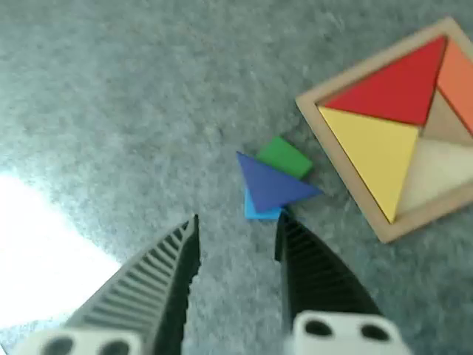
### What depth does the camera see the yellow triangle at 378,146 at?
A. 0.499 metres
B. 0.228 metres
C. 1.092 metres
B.

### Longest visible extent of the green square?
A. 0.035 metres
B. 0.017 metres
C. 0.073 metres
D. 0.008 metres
A.

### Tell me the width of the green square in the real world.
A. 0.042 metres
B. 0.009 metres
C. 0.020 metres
C.

